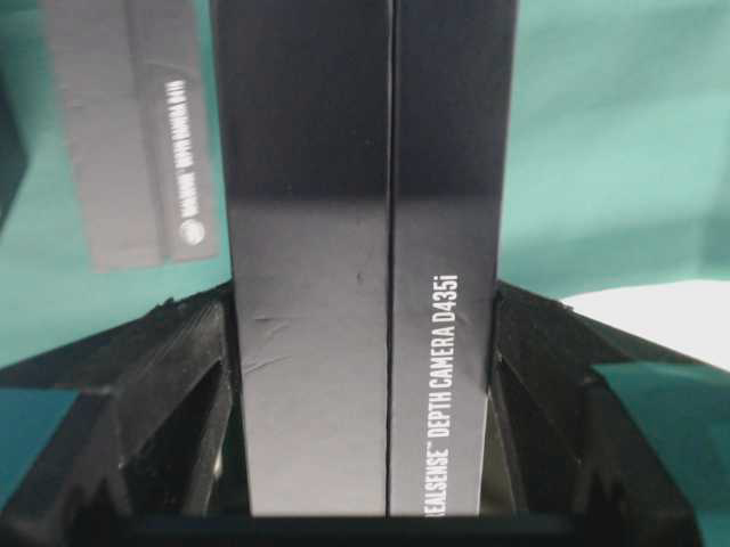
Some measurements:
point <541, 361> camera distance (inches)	4.7
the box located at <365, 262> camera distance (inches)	5.5
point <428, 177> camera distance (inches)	5.3
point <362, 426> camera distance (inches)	6.0
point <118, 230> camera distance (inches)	12.3
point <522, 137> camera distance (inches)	17.3
